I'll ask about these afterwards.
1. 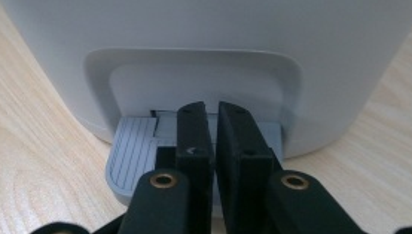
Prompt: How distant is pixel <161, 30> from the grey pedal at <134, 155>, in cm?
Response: 4.5 cm

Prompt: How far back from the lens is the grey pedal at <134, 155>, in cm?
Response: 11.0 cm

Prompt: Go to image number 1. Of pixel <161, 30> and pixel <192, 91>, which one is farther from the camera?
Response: pixel <192, 91>

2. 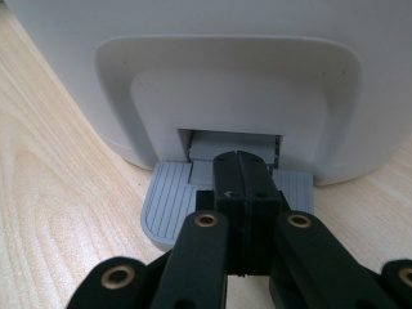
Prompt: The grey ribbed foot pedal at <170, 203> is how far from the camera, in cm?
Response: 9.3 cm

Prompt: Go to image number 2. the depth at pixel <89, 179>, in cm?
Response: 13.6 cm

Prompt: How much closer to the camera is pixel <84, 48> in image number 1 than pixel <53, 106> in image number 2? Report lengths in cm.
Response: 7.5 cm

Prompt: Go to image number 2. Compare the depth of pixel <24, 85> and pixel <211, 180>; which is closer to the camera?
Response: pixel <211, 180>

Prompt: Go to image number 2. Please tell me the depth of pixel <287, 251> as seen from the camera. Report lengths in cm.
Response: 6.2 cm

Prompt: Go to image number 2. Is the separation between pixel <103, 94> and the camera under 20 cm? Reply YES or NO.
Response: YES

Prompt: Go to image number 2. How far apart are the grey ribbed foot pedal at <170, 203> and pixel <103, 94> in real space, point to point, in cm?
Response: 4.2 cm

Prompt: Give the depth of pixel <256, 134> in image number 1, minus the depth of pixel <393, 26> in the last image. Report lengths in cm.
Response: 2.4 cm

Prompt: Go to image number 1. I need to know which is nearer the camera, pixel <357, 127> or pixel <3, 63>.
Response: pixel <357, 127>

